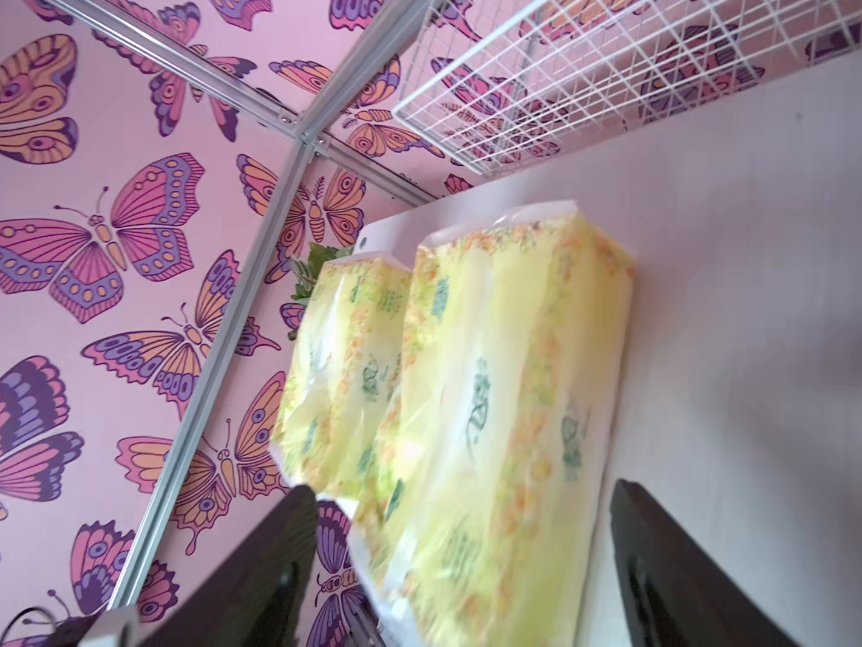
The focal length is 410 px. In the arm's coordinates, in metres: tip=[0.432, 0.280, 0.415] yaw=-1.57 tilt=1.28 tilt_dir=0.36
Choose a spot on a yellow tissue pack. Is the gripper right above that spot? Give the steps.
Yellow tissue pack: at (498, 410)
Where the gripper would land: (516, 517)
Error right in the image ≈ -0.002 m
Error up in the image ≈ 0.026 m
Image right, in the arm's axes = (cos(yaw), sin(yaw)) = (cos(-1.57), sin(-1.57)) = (0.001, -1.000)
Image up, in the arm's axes = (-sin(yaw), cos(yaw)) = (1.000, 0.001)
Move = error right × image right + error up × image up = -0.002 × (0.001, -1.000) + 0.026 × (1.000, 0.001) = (0.026, 0.002) m
New position = tip + move = (0.432, 0.280) + (0.026, 0.002) = (0.458, 0.282) m
Length of the move = √(0.026² + 0.002²) = 0.026 m
Lined up (within 0.02 m)? 0.026 ≥ 0.02, so no
